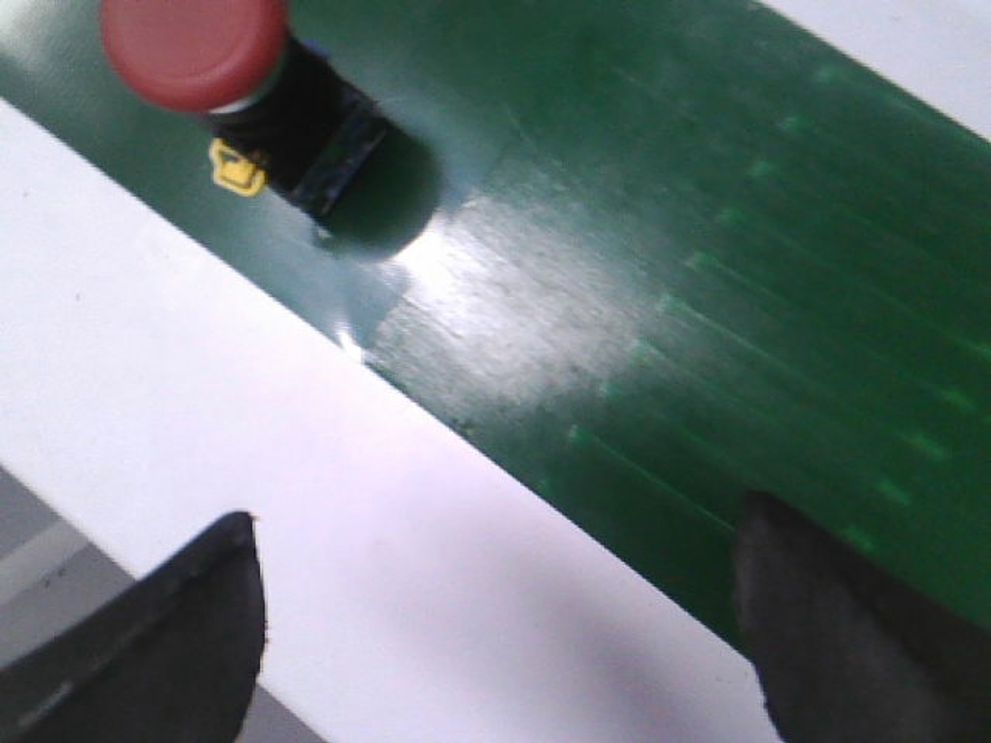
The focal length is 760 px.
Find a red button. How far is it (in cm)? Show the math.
Pixel: (191, 54)
Endpoints: (109, 55), (279, 55)
Size in pixels = 279 − 109 = 170 px
True size ≈ 3.4 cm
Depth = focal length × true size / size in pixels = 760 × 3.4 / 170 = 15.2 cm
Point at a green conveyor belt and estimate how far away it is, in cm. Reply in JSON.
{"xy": [692, 285], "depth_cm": 21.0}
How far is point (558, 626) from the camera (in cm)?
27.9
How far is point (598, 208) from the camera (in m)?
0.215
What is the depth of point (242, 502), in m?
0.299
